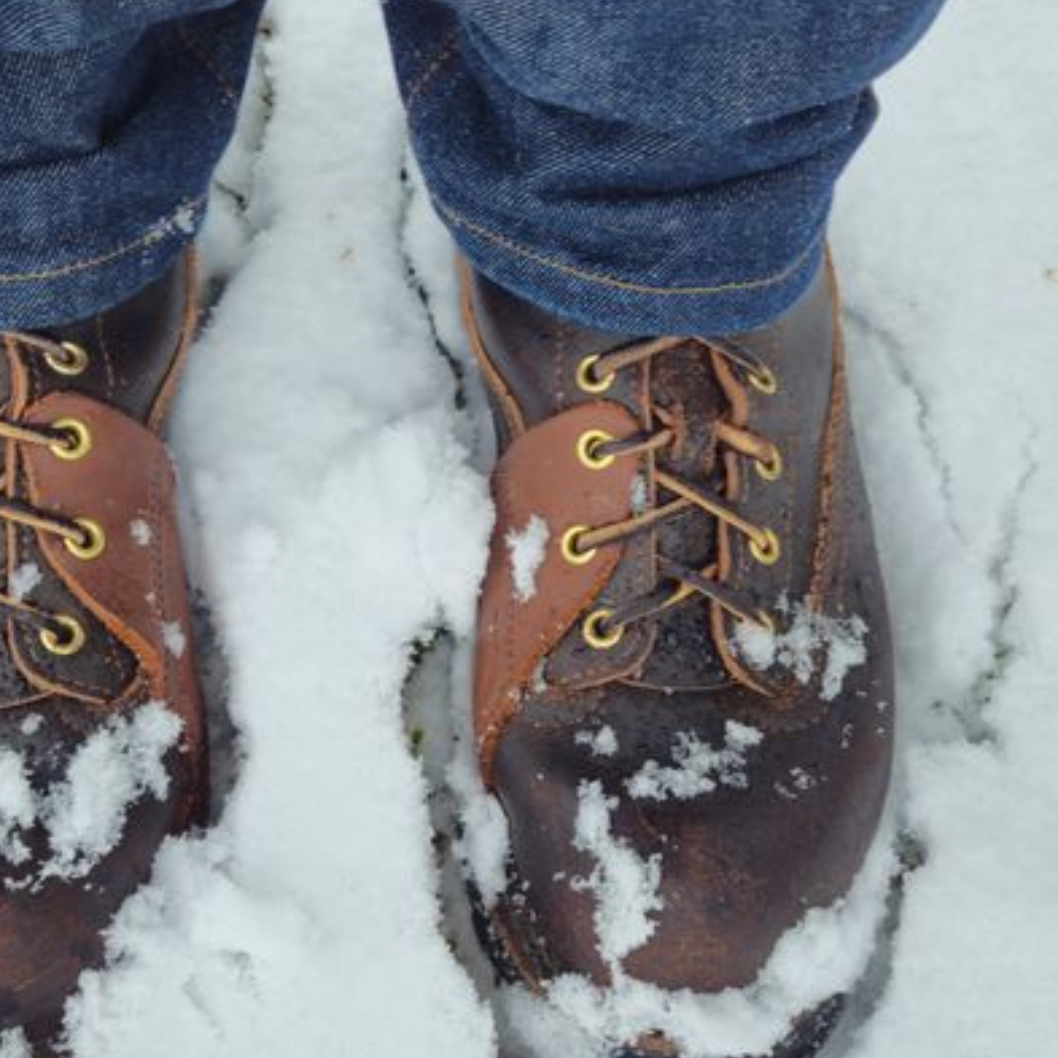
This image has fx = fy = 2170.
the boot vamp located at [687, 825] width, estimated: 11 centimetres
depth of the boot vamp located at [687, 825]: 59 centimetres
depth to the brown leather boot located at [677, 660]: 60 centimetres
